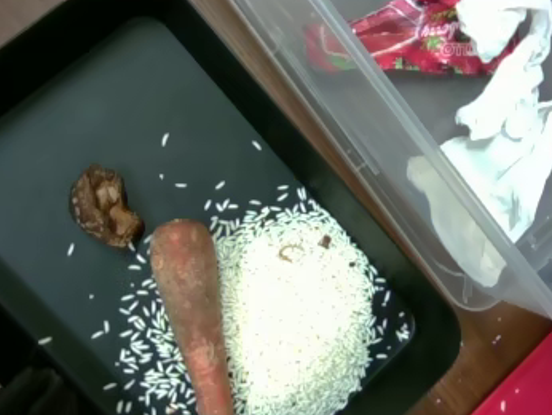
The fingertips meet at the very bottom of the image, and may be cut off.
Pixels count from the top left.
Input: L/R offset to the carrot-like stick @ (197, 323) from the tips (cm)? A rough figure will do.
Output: Probably 6 centimetres to the left.
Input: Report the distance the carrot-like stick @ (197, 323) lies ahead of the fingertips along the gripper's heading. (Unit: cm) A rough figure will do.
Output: 14 centimetres in the pointing direction.
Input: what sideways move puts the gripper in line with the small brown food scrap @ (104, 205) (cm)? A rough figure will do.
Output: That's 11 centimetres to the left.
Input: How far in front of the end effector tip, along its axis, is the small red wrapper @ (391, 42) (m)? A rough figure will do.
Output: 0.25 metres from the fingertips.
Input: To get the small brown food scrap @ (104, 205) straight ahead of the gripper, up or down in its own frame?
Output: Go down.
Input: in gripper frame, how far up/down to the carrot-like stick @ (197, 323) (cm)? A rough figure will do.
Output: The gripper should go 9 centimetres down.
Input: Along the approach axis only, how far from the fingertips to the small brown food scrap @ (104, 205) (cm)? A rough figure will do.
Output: Still 17 centimetres.
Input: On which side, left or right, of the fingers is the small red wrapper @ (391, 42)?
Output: Right for the small red wrapper @ (391, 42).
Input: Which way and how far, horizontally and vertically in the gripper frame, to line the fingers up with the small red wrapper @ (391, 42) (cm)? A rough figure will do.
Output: Move 4 centimetres to the right and 3 centimetres up.
